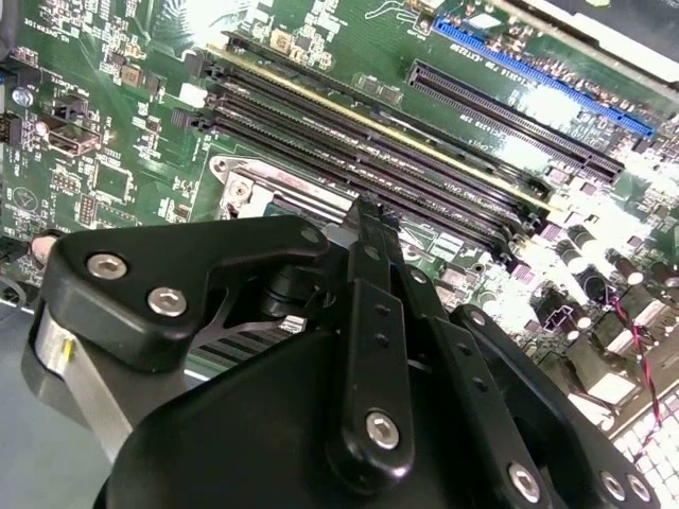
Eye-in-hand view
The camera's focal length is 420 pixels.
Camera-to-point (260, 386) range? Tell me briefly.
About 68 mm from the camera.

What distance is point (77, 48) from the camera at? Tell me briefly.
The camera is 167 mm from point (77, 48).

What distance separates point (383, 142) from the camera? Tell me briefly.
Depth: 170 mm.

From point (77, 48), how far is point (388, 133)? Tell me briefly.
That's roughly 129 mm.

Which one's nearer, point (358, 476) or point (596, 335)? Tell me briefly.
Point (358, 476), I think.

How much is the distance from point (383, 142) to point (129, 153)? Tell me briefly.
112 mm

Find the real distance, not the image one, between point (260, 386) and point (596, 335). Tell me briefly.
189 mm

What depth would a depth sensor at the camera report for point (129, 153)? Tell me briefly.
Roughly 185 mm.

